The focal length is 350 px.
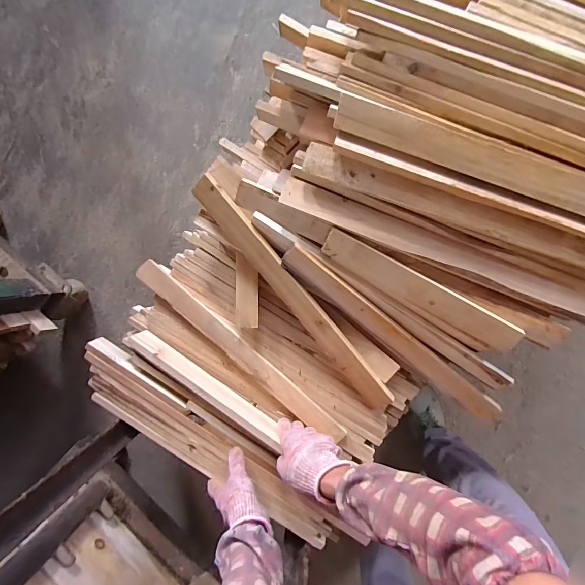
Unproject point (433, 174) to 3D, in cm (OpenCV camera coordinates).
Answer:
(19.1, -15.8, 47.0)

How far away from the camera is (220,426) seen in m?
0.620

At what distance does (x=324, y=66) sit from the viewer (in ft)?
1.696

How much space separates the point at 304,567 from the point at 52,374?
87.2cm

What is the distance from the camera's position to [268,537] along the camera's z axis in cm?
48.0

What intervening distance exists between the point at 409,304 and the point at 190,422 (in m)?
0.432

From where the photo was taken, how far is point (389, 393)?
60.6 cm

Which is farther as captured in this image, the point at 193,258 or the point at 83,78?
the point at 83,78

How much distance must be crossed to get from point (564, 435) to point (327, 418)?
26.85 inches

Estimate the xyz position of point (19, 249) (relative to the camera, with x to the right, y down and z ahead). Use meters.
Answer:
(-0.740, -0.116, 0.943)

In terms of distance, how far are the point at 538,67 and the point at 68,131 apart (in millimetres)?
1042

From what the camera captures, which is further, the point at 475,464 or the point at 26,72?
the point at 26,72

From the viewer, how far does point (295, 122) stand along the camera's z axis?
20.72 inches

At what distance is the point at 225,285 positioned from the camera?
651mm

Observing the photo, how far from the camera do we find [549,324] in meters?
0.520

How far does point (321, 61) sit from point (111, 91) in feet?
2.185

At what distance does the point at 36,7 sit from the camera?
35.14 inches

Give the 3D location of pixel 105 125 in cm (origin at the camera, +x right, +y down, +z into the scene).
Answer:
(-49.1, -43.8, 91.5)

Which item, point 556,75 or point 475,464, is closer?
point 556,75

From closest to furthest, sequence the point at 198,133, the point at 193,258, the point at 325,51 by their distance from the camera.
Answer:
the point at 325,51 < the point at 193,258 < the point at 198,133

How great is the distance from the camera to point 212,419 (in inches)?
24.43

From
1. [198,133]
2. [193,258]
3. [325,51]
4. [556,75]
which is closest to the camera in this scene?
[556,75]

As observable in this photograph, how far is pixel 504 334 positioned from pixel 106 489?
896 millimetres
